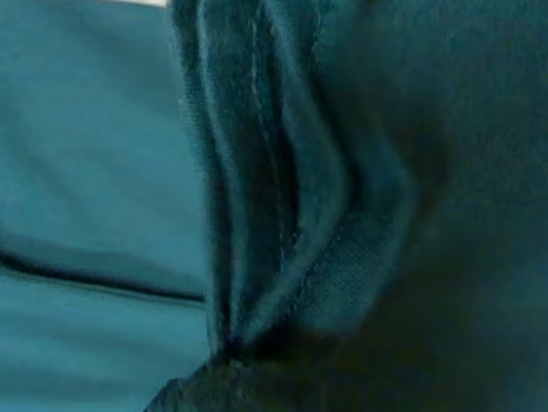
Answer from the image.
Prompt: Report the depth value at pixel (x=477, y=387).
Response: About 19 centimetres from the camera.

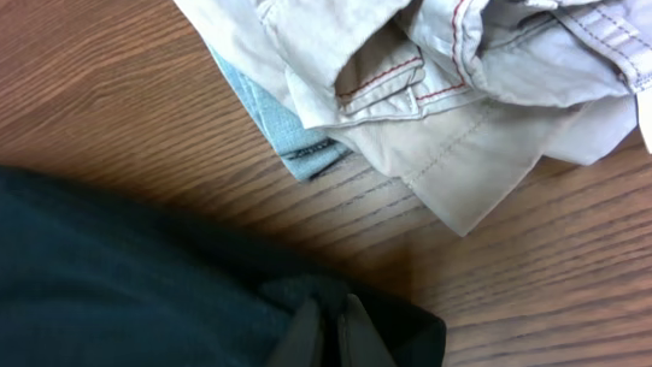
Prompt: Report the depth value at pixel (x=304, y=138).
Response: About 19 centimetres from the camera.

